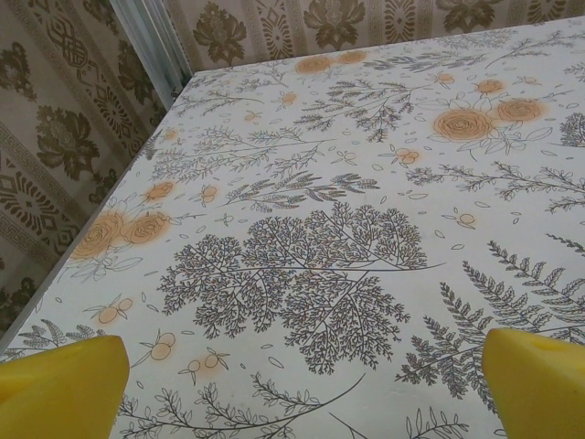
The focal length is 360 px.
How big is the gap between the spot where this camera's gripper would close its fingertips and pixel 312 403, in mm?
76

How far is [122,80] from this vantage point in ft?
1.330

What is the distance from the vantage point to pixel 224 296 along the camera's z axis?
201mm

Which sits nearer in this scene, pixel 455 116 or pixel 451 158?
pixel 451 158

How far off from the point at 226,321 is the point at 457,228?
0.452 feet

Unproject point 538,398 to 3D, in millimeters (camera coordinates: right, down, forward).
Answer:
(50, 36, 72)

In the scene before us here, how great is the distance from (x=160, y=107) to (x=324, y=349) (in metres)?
0.414

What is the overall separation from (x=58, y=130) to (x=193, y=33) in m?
0.210

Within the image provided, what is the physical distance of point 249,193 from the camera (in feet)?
0.841

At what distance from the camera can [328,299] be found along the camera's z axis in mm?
186

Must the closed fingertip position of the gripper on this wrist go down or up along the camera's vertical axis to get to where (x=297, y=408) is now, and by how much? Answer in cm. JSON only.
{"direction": "down", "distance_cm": 4.7}

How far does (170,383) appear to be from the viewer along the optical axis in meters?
0.173

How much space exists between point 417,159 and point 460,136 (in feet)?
0.125

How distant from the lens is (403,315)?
0.172 metres

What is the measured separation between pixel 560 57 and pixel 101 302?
15.49 inches

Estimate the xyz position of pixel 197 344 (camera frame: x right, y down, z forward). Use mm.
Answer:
(-51, 65, 185)

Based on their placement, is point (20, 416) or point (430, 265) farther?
point (430, 265)

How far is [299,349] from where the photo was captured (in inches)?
6.75

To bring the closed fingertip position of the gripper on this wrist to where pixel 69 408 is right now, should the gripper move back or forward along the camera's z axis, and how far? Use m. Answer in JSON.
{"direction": "back", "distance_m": 0.021}

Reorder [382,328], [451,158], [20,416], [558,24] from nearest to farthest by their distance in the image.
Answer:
[20,416]
[382,328]
[451,158]
[558,24]

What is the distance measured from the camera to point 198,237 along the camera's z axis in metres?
0.237

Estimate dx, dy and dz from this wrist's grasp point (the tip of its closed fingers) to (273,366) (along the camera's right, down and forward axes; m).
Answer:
(-0.012, 0.035, 0.075)

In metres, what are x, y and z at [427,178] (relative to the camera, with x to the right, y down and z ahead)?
(0.085, -0.027, 0.230)

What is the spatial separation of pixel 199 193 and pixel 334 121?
124 mm

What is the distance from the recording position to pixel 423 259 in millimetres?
191

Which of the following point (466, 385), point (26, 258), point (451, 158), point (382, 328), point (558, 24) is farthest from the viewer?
point (558, 24)

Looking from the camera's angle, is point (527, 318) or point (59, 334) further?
point (59, 334)
